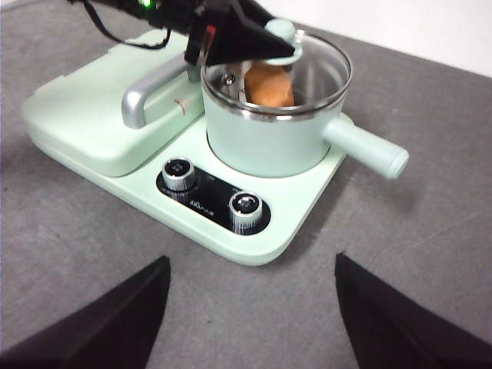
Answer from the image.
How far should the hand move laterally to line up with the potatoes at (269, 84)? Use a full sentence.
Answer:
With respect to the gripper tips, the lateral displacement of the potatoes at (269, 84) is 0.018 metres right.
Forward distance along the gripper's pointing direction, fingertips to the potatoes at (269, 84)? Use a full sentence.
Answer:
Ignoring sideways offset, the potatoes at (269, 84) are ahead of the fingertips along the approach axis by 0.268 metres.
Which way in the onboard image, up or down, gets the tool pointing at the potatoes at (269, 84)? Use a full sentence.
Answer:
The gripper, to aim squarely at the potatoes at (269, 84), must move in the image up.
